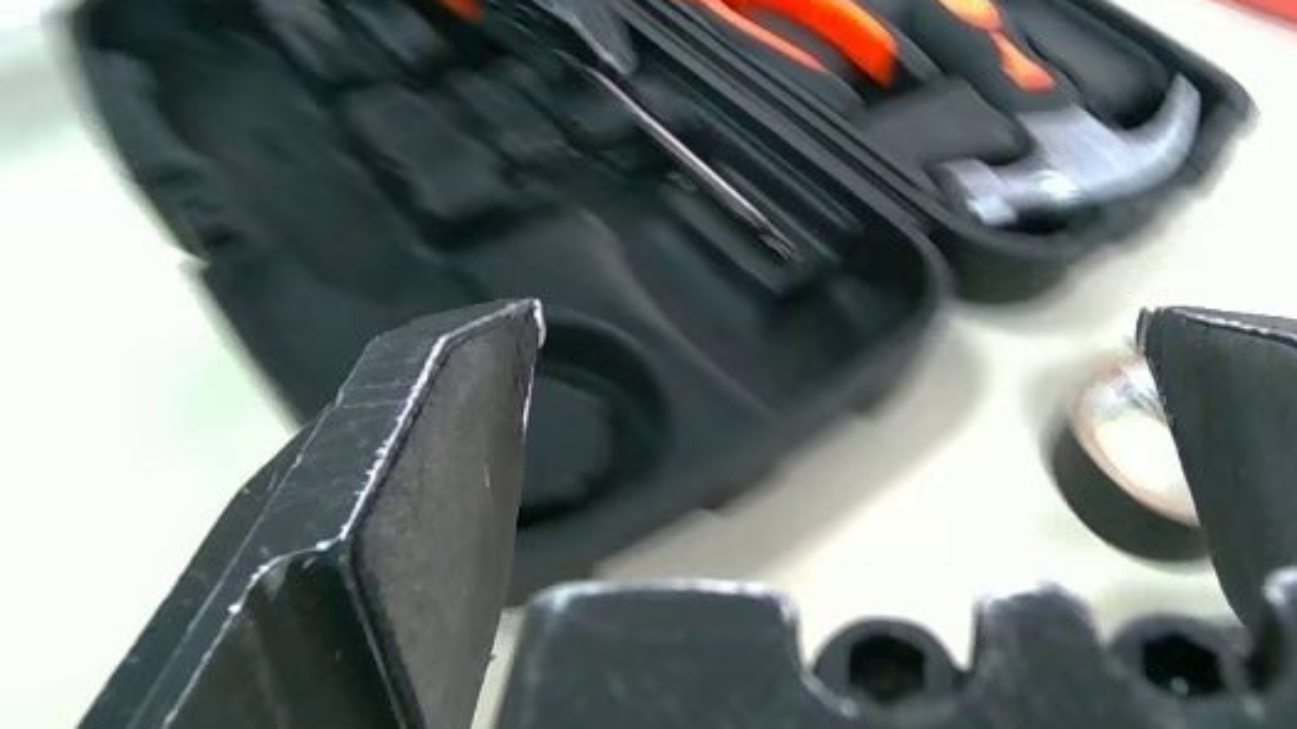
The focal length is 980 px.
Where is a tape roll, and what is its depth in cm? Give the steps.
Pixel: (1112, 458)
Opposite edges: (1088, 384), (1146, 558)
Size in the image = sqrt((1146 - 1088)**2 + (558 - 384)**2) = 183 px
Actual size ~ 4.3 cm
Distance from the camera = focal length * actual size / size in the image = 980 * 4.3 / 183 = 23.0 cm
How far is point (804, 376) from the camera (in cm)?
22.3
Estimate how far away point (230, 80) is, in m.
0.286
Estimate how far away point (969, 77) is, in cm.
30.5
